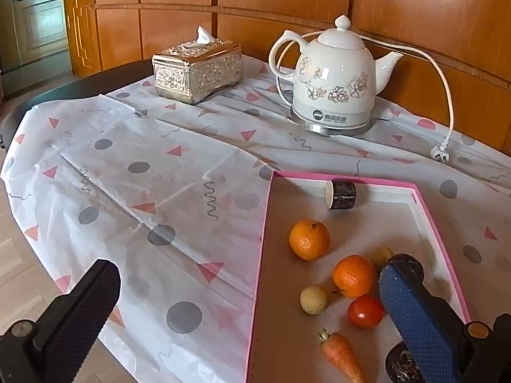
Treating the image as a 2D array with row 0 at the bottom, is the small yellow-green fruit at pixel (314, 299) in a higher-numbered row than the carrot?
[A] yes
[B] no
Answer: [A] yes
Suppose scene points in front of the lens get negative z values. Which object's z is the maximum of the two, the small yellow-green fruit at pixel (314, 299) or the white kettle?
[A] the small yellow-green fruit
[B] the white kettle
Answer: [A] the small yellow-green fruit
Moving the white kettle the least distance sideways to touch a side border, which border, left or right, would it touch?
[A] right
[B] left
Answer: [A] right
